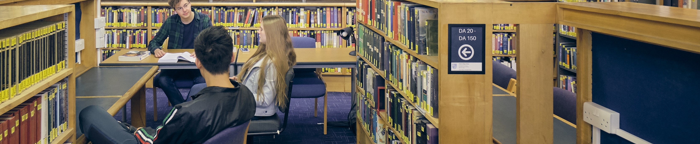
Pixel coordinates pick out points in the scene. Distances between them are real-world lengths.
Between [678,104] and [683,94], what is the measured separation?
0.10ft

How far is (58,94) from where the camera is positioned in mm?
1951

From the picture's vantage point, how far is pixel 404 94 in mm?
2904

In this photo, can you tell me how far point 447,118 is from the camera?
81.7 inches

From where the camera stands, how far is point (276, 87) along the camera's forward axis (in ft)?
11.5

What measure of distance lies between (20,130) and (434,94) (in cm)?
143

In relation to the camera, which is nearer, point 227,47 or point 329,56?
point 227,47

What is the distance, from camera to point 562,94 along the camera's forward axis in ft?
9.78

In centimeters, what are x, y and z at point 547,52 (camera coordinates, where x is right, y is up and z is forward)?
(61, 6, 205)

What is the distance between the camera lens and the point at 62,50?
2071 millimetres

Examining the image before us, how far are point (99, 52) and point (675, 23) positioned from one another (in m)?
3.42

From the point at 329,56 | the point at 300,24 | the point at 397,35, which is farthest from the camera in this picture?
the point at 300,24

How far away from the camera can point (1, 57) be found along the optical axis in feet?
4.98

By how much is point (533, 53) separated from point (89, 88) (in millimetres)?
2206

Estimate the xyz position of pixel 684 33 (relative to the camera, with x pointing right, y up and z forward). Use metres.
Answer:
(0.71, 0.08, 1.46)

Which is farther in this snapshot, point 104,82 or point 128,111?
point 128,111

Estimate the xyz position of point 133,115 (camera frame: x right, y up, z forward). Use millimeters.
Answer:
(-1595, -316, 4354)

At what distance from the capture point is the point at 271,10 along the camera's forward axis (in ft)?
21.4

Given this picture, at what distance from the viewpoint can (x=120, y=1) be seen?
21.3ft

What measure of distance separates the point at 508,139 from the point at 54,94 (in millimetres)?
1595

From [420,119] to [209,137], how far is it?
0.84 meters

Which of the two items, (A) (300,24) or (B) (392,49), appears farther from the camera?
(A) (300,24)

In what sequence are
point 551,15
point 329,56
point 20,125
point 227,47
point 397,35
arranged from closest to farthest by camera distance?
point 20,125 < point 551,15 < point 227,47 < point 397,35 < point 329,56
